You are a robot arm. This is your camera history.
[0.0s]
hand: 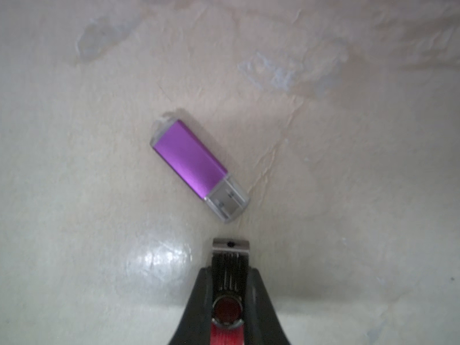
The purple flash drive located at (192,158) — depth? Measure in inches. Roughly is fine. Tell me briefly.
Close to 3 inches.
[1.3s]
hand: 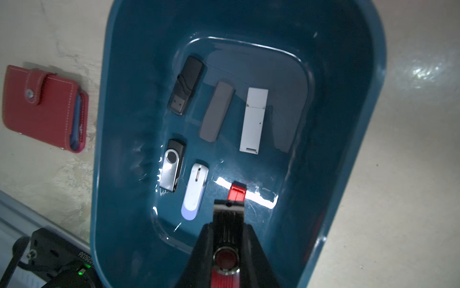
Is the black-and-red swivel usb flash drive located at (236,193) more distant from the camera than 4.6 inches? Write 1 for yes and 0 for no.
1
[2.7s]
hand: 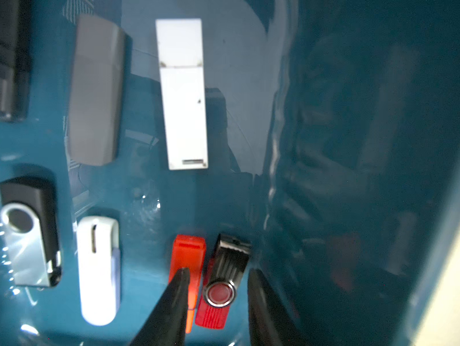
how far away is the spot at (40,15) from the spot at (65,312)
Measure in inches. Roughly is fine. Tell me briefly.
That's roughly 6 inches.
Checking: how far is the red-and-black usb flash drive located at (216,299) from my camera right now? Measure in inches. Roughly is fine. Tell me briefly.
4 inches.
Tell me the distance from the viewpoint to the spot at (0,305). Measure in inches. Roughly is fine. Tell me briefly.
The spot at (0,305) sits about 4 inches away.
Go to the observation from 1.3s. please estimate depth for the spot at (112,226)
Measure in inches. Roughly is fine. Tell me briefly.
The depth is 6 inches.
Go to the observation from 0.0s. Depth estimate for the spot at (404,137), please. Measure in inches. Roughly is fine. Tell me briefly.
4 inches from the camera.
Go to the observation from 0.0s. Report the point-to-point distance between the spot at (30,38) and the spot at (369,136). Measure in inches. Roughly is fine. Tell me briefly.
6 inches or so.
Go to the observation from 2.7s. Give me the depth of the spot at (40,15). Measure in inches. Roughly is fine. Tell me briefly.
About 3 inches from the camera.
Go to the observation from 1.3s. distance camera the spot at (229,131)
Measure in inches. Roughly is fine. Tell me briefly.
I'd say 6 inches.
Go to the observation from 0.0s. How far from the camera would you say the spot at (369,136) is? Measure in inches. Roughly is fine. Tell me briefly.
I'd say 4 inches.
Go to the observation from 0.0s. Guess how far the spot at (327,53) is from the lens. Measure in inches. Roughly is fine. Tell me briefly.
The spot at (327,53) sits about 3 inches away.
